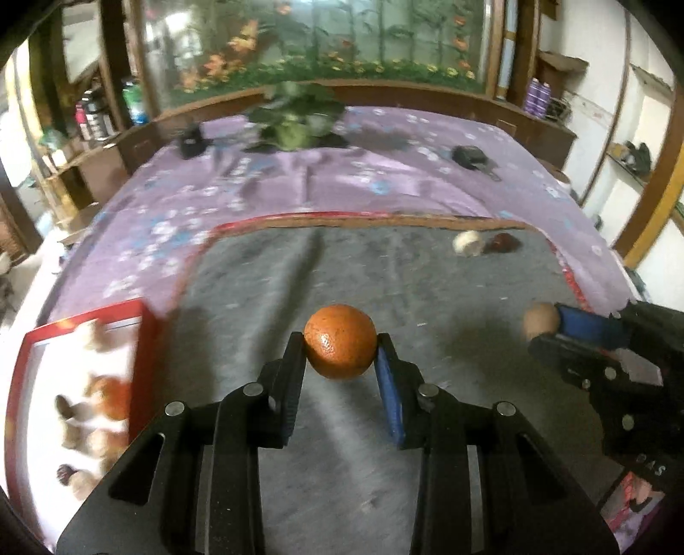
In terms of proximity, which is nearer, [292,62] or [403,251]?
[403,251]

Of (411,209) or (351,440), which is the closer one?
(351,440)

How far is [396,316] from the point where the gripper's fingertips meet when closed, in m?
0.075

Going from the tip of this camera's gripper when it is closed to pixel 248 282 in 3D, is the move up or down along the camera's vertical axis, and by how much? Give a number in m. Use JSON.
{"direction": "up", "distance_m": 0.031}

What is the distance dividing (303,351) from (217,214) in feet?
0.796

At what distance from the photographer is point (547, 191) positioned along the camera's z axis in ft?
1.054

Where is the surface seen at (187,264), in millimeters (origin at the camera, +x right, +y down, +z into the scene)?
(-152, -14, 235)

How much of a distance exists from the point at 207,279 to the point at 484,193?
352mm

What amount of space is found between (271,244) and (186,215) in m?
0.150

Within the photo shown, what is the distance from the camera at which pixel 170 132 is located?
1.036m

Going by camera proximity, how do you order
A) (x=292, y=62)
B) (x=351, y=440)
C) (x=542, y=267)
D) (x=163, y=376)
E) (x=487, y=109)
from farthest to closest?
(x=487, y=109) > (x=292, y=62) > (x=542, y=267) > (x=163, y=376) > (x=351, y=440)

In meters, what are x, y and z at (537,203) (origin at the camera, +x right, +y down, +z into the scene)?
(0.297, -0.112, 0.299)

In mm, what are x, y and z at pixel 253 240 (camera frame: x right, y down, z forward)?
(-80, -36, 238)

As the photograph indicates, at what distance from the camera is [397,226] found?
0.248 metres

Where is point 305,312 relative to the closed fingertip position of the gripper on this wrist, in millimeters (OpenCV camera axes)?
(-25, -10, 64)

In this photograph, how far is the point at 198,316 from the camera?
191 mm

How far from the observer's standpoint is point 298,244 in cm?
23.3

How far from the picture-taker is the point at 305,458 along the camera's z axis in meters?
0.127

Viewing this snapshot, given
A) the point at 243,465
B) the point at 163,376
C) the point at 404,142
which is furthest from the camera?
the point at 404,142

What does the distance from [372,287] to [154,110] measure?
153.0 centimetres

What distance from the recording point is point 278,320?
0.617ft

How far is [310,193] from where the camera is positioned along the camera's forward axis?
29.9 cm

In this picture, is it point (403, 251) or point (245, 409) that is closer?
point (245, 409)

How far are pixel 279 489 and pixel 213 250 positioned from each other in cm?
21.0

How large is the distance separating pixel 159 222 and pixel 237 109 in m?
1.076

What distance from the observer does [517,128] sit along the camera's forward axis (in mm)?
993

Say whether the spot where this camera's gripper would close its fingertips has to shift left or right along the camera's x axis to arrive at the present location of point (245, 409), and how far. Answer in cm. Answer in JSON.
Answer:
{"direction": "left", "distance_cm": 2.7}
